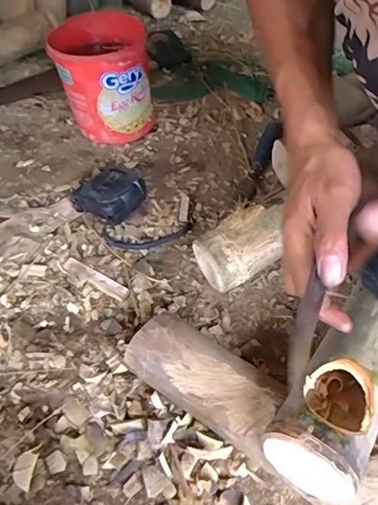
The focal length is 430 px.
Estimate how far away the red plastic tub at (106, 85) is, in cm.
68.5
